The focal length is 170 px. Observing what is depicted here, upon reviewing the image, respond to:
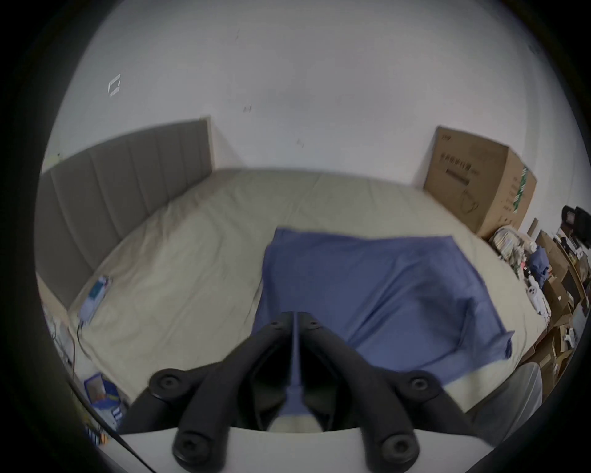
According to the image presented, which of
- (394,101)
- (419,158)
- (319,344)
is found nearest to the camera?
(319,344)

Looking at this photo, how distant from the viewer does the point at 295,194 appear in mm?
708

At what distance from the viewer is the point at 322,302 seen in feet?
1.003

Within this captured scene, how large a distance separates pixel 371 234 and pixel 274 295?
0.350 m

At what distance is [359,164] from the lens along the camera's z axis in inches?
40.07

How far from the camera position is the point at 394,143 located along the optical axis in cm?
90.2

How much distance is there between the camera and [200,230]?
1.549ft

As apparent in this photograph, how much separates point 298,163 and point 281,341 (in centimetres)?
110.6

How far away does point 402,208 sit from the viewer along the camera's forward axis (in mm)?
682

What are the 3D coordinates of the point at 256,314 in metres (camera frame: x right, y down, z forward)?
(-0.068, 0.135, 0.279)

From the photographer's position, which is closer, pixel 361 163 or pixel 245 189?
pixel 245 189

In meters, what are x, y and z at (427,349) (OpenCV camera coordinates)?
(0.237, 0.202, 0.211)

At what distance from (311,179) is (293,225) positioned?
17.96 inches

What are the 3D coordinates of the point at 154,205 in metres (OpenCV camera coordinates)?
(-0.584, -0.132, 0.560)

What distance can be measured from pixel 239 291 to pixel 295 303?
111 millimetres

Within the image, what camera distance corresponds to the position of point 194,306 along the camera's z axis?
10.92 inches

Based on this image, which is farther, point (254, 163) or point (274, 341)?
point (254, 163)

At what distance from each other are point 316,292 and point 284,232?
203mm

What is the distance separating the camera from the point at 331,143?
3.143 ft

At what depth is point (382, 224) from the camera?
0.551 meters

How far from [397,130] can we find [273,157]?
824mm

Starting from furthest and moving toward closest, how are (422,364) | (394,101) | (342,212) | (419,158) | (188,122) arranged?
(419,158), (394,101), (188,122), (342,212), (422,364)

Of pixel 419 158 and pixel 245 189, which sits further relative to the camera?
pixel 419 158
